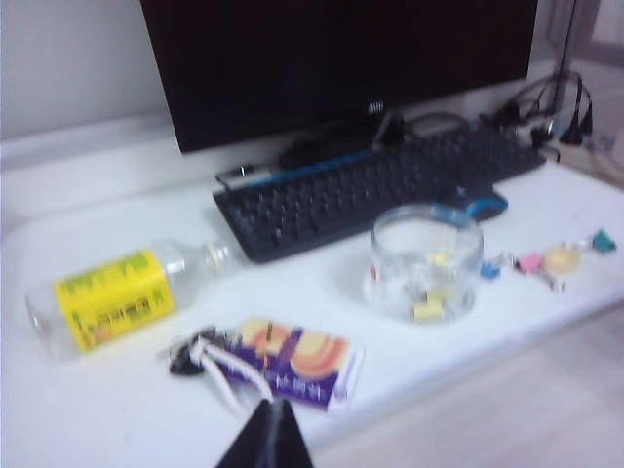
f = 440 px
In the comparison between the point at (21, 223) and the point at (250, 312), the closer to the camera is the point at (250, 312).
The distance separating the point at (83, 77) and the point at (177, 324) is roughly 369 millimeters.
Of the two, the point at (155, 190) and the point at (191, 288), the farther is the point at (155, 190).
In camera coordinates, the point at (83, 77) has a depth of 572 millimeters.
